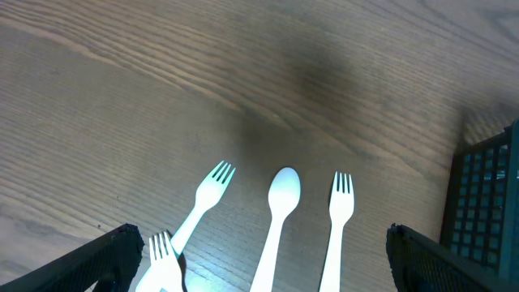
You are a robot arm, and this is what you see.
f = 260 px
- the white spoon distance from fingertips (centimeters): 19.0
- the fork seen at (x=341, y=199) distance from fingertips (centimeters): 20.8
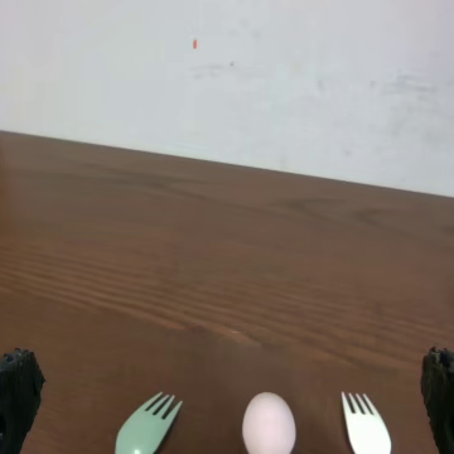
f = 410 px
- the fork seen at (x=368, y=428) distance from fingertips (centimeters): 20.9
